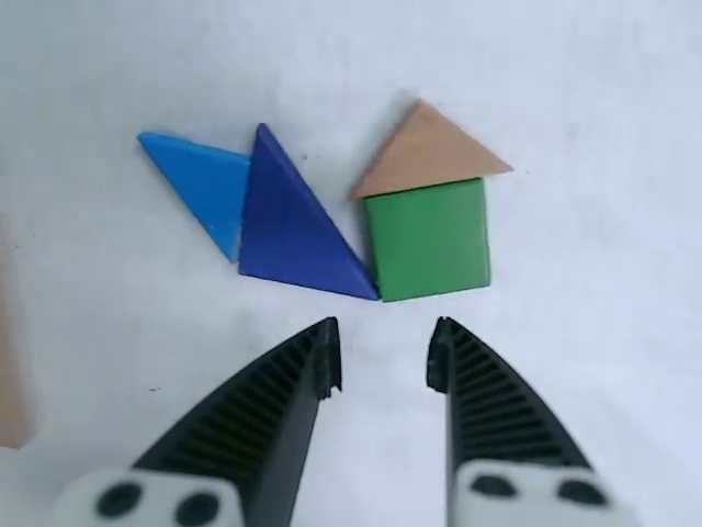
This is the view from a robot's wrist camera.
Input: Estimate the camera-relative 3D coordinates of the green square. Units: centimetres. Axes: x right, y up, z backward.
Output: [2.0, 1.0, -14.8]
